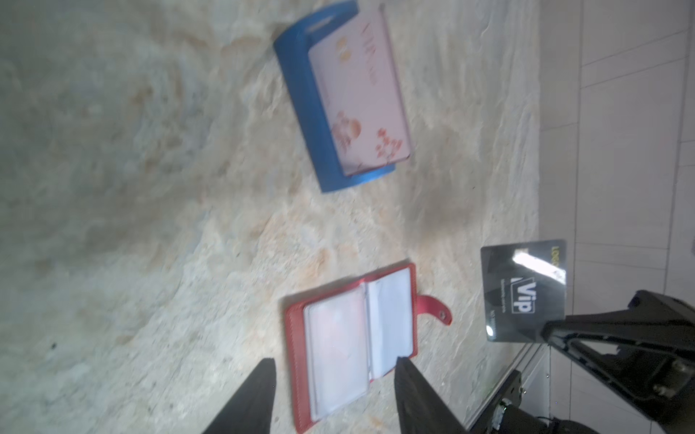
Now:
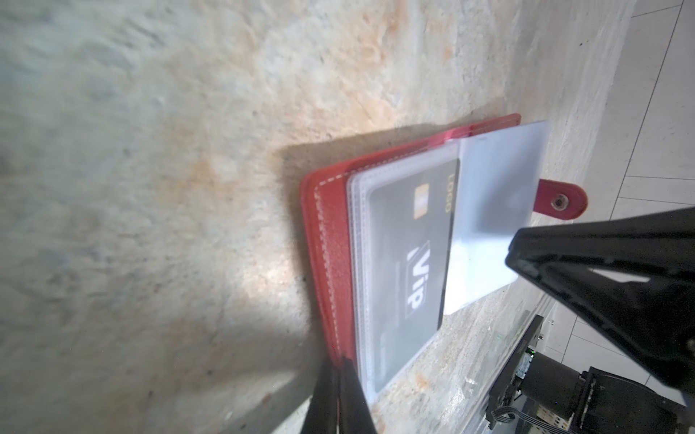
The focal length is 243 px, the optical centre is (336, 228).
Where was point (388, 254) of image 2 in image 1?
[331, 349]
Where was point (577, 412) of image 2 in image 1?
out of view
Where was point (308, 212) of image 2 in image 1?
[291, 340]
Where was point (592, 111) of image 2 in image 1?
[517, 206]
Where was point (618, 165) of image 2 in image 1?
[566, 235]
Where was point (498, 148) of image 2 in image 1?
[397, 281]
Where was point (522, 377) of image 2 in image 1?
[497, 428]
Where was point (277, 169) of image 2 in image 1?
[279, 327]
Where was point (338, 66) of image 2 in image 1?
[300, 286]
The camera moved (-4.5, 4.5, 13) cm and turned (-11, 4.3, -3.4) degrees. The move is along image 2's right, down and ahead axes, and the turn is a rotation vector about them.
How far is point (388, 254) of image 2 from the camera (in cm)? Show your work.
Same point in image 1: (331, 349)
Lens distortion: small, but non-square pixels can throw off triangulation
Depth by eye: about 9.3 cm
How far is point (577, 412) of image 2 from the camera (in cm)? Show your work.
Same point in image 1: out of view, so can't triangulate
Depth by eye: about 29.5 cm
